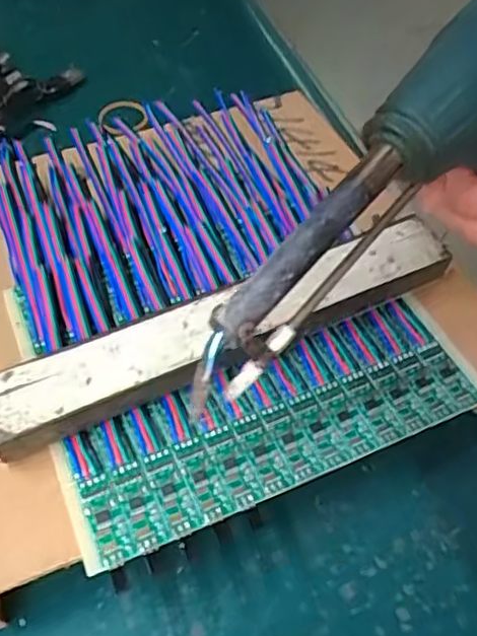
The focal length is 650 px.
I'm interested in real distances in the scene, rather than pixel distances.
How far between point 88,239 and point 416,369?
0.500ft

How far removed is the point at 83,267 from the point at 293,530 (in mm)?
141

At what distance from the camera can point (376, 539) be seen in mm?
261

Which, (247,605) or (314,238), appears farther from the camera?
(247,605)

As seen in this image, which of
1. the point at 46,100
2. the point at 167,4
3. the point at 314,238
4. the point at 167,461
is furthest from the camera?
the point at 167,4

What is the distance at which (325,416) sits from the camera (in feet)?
0.831

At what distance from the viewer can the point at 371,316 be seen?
283 mm

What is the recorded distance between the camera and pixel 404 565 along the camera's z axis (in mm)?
257

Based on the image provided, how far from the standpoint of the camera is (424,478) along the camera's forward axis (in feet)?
0.922

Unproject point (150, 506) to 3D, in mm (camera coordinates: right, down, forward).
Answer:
(-31, 65, 229)

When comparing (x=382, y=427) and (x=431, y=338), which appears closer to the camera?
(x=382, y=427)

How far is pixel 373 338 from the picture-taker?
277 millimetres

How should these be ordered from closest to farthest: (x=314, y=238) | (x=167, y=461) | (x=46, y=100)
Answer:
(x=314, y=238) < (x=167, y=461) < (x=46, y=100)

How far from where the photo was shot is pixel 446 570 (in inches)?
10.13

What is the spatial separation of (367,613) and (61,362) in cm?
14.5

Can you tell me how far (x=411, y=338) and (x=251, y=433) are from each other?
0.082m

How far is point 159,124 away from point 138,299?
126mm

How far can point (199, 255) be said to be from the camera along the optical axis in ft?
0.976

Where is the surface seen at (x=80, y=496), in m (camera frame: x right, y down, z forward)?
(-0.056, 0.063, 0.231)

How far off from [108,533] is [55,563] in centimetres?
1.9

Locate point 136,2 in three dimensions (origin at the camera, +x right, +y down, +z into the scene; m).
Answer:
(-0.091, -0.280, 0.562)

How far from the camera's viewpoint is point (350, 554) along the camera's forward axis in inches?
10.18
